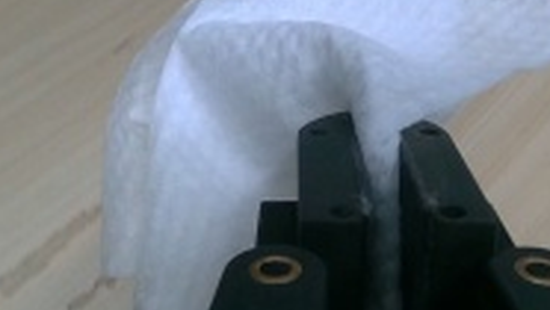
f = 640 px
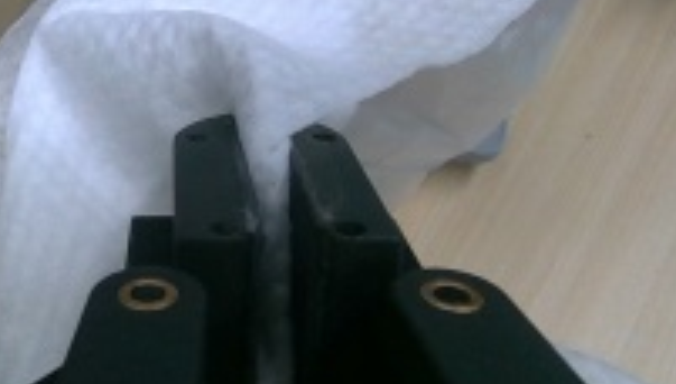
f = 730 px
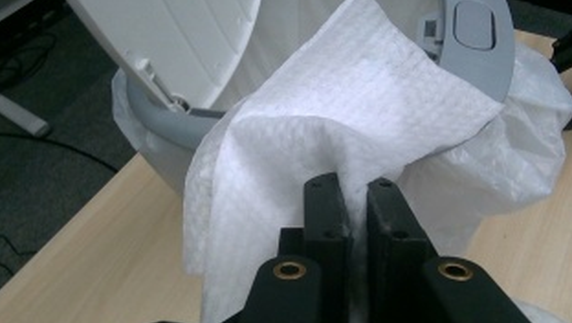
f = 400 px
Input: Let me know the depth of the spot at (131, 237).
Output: The camera is 46.0 centimeters from the spot at (131, 237).
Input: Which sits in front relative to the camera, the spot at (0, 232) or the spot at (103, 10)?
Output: the spot at (103, 10)
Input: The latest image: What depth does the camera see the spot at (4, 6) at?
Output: Roughly 169.5 centimeters.
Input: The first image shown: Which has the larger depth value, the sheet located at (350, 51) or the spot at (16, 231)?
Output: I'd go with the spot at (16, 231).
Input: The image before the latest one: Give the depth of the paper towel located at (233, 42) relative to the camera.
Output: Approximately 10.4 centimeters.
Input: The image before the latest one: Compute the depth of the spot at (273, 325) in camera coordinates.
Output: The depth is 9.2 centimeters.
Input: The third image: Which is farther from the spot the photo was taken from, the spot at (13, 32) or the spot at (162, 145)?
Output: The spot at (13, 32), by depth.
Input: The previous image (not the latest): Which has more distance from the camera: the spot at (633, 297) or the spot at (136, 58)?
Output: That would be the spot at (633, 297).
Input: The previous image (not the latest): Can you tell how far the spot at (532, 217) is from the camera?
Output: It's 39.8 centimeters away.
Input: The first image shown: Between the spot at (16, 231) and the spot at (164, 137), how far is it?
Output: I get 16.1 centimeters.
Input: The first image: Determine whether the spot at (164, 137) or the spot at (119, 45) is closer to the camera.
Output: Pretty sure it's the spot at (164, 137).
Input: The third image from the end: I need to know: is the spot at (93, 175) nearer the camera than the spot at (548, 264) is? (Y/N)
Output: N
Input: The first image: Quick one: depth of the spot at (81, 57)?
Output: 28.3 centimeters, roughly.
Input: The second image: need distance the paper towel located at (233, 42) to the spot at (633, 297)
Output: Somewhere around 32.3 centimeters.
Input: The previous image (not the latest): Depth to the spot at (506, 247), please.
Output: It's about 38.8 centimeters away.
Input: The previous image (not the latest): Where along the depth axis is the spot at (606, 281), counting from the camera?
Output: Depth: 38.4 centimeters.
